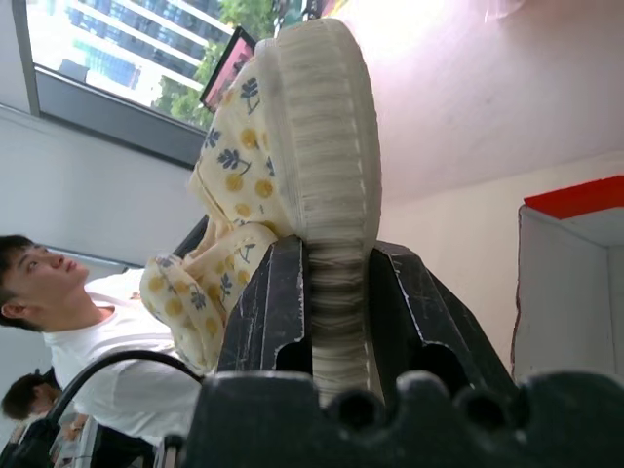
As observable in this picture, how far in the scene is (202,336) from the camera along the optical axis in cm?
14.6

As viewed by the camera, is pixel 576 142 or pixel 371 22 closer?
pixel 576 142

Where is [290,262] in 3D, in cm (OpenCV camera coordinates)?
(-0.4, 0.6, 7.7)

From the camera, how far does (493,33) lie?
32.9 centimetres

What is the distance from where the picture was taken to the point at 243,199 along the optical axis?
0.125 m

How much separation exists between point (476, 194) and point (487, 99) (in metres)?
0.084

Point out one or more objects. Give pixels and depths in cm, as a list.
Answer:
- person [89,323]: 92.1 cm
- shoebox [575,293]: 19.2 cm
- ribbed sole [327,186]: 8.4 cm

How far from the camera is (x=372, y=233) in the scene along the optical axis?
0.088 meters

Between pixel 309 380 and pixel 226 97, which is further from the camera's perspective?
pixel 226 97

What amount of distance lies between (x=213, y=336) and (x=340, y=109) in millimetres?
102

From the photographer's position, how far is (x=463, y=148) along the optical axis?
0.324 meters

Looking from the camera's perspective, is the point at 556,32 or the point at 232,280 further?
the point at 556,32

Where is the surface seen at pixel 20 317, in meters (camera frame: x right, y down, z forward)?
(-0.673, 0.195, 0.889)

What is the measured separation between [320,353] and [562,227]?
163 mm

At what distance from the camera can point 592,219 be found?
0.184m

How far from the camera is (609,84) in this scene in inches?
9.28

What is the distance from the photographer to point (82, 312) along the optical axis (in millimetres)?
917

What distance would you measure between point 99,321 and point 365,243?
1012 mm
